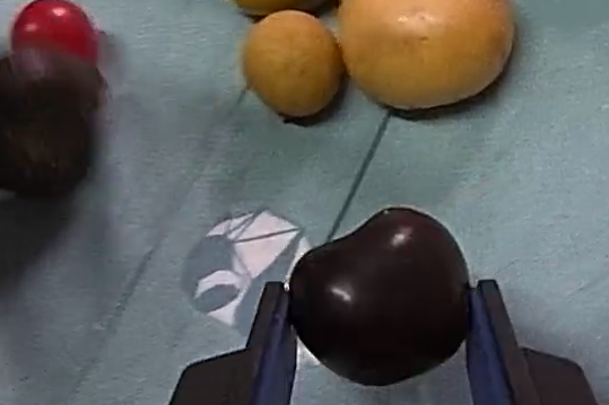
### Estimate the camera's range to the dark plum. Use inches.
It's roughly 4 in from the lens.

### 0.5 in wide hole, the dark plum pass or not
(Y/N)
N

